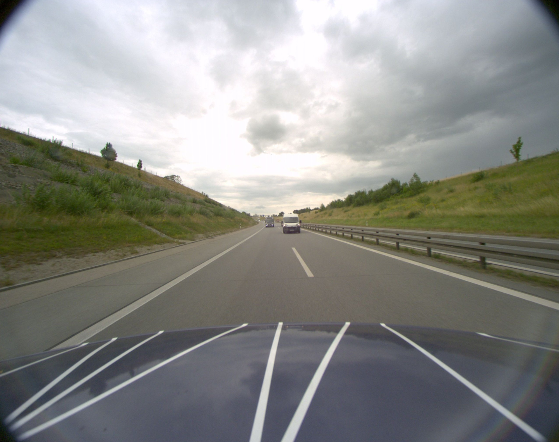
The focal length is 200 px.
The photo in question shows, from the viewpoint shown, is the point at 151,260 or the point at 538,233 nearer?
the point at 151,260

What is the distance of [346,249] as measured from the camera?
10588 mm

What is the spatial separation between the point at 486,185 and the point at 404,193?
91.3 feet

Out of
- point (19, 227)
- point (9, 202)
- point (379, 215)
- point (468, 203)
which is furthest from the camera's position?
point (379, 215)

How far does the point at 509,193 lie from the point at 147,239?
38530 mm

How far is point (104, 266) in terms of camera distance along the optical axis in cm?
795

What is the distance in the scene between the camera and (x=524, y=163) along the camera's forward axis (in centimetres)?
3356

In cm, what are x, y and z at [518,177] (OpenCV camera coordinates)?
(3555, -645, 2934)

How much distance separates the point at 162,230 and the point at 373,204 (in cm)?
6242

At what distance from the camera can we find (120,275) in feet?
22.0

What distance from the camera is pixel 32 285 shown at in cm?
564

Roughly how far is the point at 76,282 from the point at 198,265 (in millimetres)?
3466

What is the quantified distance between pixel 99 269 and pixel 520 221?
102ft

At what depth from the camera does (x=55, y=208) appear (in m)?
11.4

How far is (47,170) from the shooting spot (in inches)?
745

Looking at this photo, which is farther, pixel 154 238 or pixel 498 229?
pixel 498 229

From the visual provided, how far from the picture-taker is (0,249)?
22.7ft

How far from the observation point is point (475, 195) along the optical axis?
2967 centimetres

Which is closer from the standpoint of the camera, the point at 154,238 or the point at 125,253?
the point at 125,253

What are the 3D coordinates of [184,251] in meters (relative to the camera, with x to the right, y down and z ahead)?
(-5.77, 1.86, 12.12)

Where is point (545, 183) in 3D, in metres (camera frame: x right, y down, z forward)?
(29.23, -4.11, 21.67)

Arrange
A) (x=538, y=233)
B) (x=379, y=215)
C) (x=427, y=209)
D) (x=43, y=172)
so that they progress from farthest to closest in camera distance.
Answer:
(x=379, y=215), (x=427, y=209), (x=43, y=172), (x=538, y=233)

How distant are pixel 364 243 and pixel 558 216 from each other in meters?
17.6
